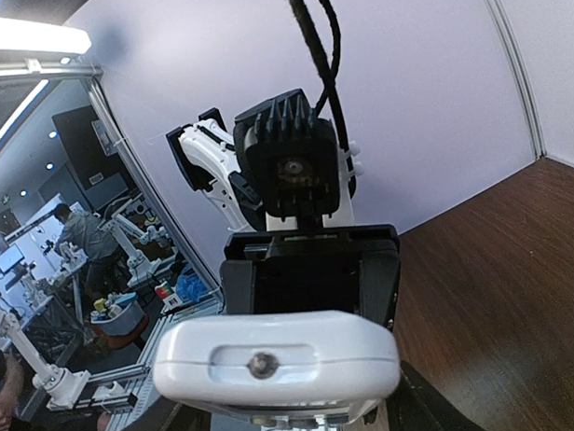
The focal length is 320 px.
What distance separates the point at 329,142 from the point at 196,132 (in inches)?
13.94

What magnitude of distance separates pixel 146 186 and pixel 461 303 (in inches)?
29.47

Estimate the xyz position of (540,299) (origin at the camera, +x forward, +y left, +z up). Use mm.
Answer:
(366, -390, -132)

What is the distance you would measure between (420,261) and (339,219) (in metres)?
0.484

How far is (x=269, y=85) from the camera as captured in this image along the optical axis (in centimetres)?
67.6

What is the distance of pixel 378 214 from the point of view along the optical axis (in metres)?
0.774

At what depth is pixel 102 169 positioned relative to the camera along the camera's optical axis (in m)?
0.767

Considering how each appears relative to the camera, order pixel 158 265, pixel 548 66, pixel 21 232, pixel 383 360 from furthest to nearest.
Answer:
pixel 21 232 → pixel 158 265 → pixel 548 66 → pixel 383 360

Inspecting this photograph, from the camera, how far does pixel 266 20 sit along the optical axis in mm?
621

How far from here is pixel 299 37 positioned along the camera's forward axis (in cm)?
63.4

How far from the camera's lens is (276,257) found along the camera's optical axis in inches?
6.53

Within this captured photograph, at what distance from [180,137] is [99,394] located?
762 millimetres

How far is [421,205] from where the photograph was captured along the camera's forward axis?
0.762 metres

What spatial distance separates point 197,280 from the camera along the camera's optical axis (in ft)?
3.212

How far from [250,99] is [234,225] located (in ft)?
1.035

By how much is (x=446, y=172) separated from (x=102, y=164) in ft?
3.022

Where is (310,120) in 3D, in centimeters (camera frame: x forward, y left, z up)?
(11.7, -0.9, 3.6)

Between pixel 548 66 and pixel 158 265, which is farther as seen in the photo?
pixel 158 265

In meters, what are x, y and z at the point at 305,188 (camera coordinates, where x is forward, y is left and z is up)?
(0.144, -0.008, 0.012)

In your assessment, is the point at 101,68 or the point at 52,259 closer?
the point at 101,68

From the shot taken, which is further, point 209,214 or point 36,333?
point 36,333

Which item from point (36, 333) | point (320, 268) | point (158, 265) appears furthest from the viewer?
point (36, 333)

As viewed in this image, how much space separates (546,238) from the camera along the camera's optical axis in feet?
1.476
